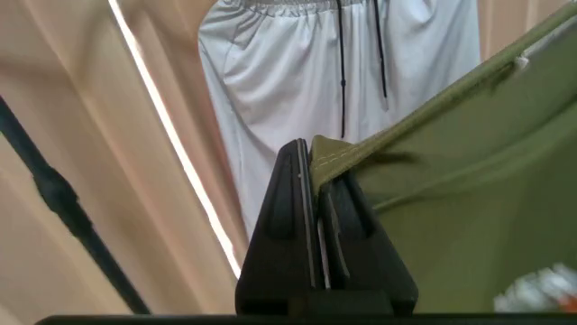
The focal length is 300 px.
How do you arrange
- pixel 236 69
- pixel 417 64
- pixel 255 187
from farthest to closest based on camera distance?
pixel 255 187 > pixel 236 69 > pixel 417 64

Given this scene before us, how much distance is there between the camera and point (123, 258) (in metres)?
0.612

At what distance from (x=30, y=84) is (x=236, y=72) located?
32.8 cm

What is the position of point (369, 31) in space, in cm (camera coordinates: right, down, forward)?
(12.1, -18.7, 42.3)

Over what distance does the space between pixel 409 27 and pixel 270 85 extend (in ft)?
0.753

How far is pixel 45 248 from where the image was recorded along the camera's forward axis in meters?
0.550

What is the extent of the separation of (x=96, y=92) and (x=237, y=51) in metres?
0.263

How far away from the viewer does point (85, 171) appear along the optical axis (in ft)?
1.771

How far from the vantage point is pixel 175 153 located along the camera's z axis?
0.581 m

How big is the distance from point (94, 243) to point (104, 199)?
198mm

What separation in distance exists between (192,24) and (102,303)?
619 millimetres

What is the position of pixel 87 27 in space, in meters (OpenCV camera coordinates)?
(-0.315, -0.210, 0.460)

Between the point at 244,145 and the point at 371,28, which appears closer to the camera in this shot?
the point at 371,28

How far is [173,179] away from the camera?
600 millimetres

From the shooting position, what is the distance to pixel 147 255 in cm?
65.3

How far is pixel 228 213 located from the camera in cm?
67.4

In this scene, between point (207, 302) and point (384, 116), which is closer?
point (384, 116)

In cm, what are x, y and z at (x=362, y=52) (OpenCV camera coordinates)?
(11.6, -16.2, 44.0)

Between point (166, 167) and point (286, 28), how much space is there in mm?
351

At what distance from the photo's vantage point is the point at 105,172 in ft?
1.864

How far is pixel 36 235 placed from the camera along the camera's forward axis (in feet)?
1.762

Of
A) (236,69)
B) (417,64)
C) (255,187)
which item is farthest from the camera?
(255,187)
